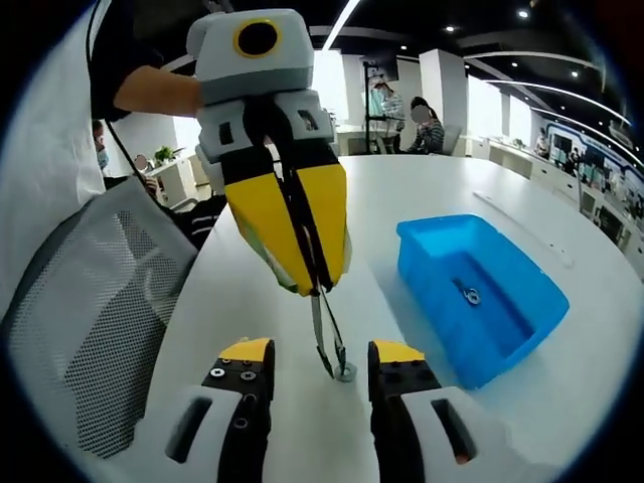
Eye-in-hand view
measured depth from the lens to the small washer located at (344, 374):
13.3cm.
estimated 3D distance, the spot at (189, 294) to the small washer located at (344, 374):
19.3cm.
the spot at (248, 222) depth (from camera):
7.3cm.
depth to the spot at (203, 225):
76.7cm.
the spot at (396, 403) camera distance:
5.5cm.
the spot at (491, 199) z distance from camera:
37.3cm.
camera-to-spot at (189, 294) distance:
21.0cm.
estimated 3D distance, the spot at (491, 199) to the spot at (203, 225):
96.4cm.
